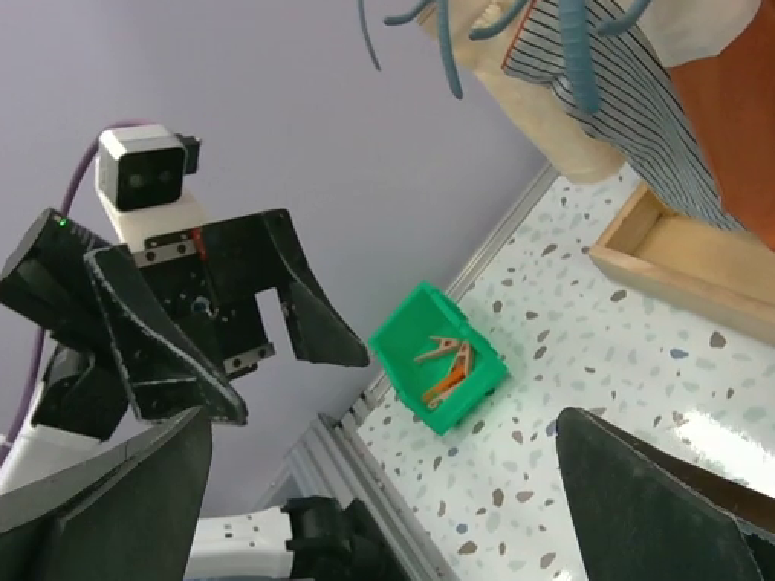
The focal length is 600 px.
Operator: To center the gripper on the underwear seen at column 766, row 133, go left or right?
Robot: right
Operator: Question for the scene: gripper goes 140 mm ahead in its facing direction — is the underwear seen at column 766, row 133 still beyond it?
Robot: yes
